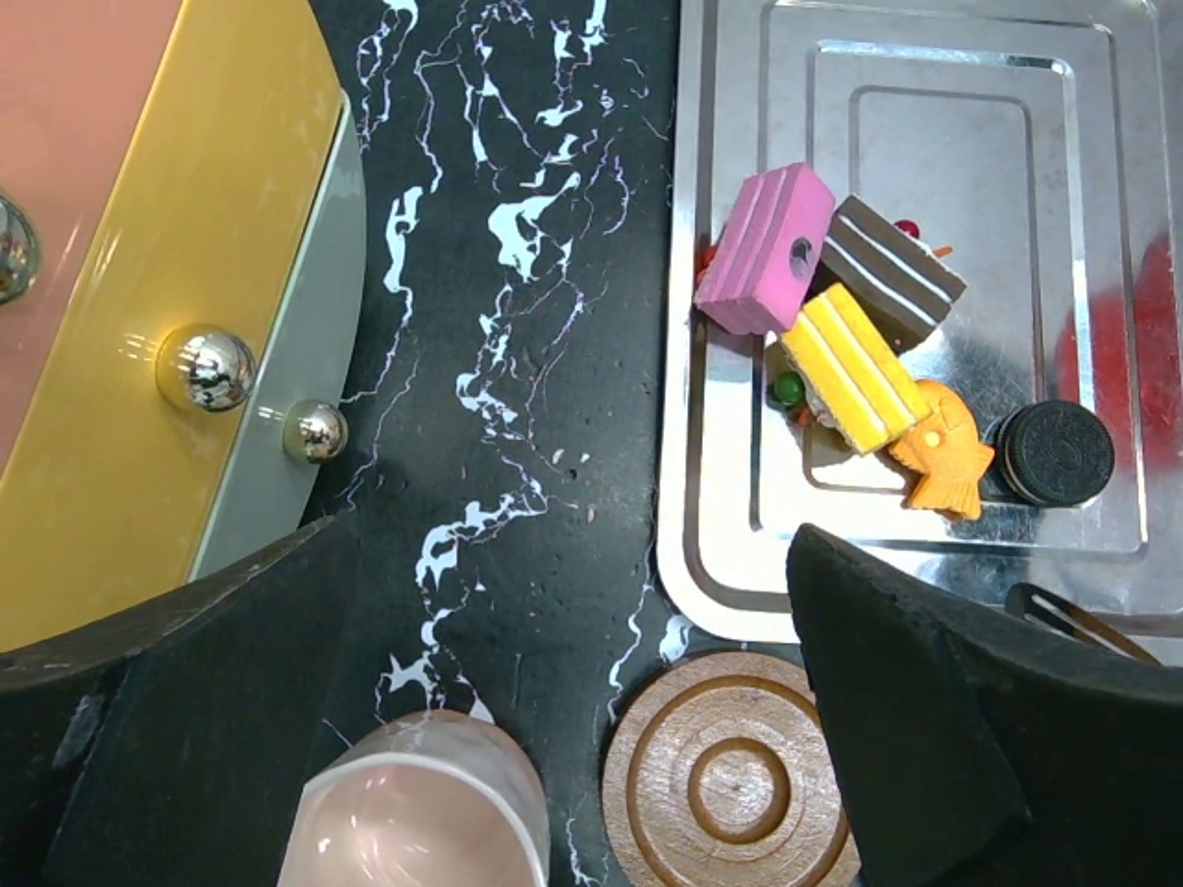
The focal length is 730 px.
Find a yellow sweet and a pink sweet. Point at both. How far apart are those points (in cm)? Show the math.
Yellow sweet: at (840, 352), depth: about 28.9 cm
Pink sweet: at (762, 268), depth: about 28.1 cm
Offset in the image plane: about 4.6 cm
Depth offset = 28.9 - 28.1 = 0.8 cm
Straight-line distance = sqrt(offset in the image plane^2 + depth offset^2) = sqrt(4.6^2 + 0.8^2) = 4.7 cm
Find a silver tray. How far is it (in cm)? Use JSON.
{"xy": [1008, 124], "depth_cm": 34.5}
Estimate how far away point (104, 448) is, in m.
0.16
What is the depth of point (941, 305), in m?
0.30
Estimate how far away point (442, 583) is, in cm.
30.6
